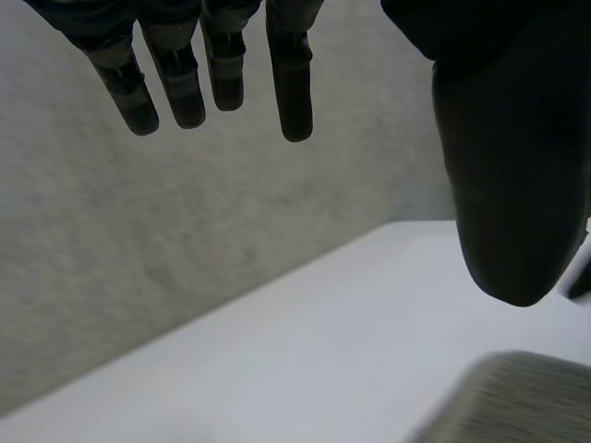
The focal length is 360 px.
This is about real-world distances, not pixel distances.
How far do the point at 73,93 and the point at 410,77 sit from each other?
2.917 ft

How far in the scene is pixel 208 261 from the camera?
27.03 inches

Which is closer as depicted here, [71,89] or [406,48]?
[71,89]

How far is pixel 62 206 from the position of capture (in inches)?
21.45

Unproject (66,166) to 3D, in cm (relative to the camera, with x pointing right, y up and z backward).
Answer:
(-35.1, 8.9, -54.9)

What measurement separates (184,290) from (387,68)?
31.58 inches

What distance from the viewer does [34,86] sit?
1.723ft

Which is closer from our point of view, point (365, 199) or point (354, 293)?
point (354, 293)

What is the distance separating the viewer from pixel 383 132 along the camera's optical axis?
995 mm

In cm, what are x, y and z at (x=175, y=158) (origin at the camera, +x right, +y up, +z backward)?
(-21.6, 11.9, -65.0)

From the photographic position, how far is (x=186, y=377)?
1.592 ft

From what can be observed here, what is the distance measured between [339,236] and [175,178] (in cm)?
41.7

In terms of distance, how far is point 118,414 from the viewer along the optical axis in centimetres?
44.7

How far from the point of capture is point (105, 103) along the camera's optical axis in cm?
58.1

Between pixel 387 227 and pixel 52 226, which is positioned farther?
pixel 387 227

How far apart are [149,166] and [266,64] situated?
34.0cm

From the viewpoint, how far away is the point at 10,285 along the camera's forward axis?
1.662 ft

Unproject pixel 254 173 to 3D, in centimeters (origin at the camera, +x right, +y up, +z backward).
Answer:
(-8.7, 10.6, -74.9)

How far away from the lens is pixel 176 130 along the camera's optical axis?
2.138ft

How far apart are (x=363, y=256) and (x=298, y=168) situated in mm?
242

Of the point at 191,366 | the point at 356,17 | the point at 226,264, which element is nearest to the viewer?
the point at 191,366

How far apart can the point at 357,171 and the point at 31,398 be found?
78.3cm

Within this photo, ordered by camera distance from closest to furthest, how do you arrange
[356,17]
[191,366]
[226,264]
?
1. [191,366]
2. [226,264]
3. [356,17]
